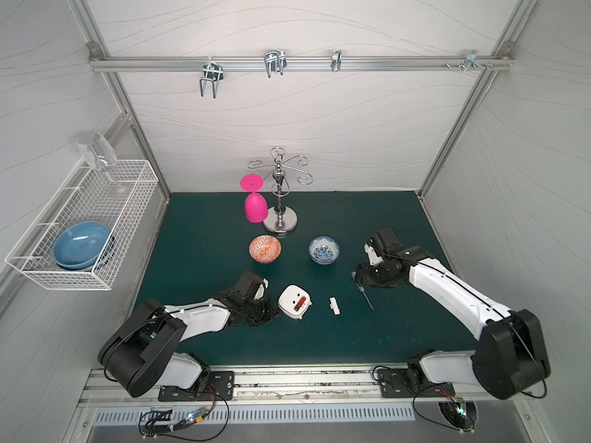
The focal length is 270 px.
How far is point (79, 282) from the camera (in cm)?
56.9
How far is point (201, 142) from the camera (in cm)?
105.1
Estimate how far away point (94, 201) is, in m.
0.75
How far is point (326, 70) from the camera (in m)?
0.81
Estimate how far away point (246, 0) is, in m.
0.73
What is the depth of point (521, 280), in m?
0.76
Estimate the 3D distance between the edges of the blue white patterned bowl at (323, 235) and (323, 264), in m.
0.11
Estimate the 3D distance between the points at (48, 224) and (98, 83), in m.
0.46
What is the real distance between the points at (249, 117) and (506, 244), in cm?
92.1
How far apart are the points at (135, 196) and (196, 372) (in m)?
0.45
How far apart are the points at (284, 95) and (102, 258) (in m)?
0.73
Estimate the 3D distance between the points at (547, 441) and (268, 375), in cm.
73.5
